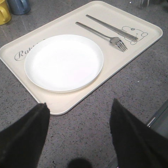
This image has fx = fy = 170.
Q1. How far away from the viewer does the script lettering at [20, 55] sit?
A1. 440 mm

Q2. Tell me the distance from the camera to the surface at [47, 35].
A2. 487 mm

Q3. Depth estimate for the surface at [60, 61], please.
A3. 416 mm

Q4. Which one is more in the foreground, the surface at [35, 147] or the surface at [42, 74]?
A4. the surface at [35, 147]

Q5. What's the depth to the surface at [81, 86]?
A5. 355 mm

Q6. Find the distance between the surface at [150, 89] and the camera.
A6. 362 mm

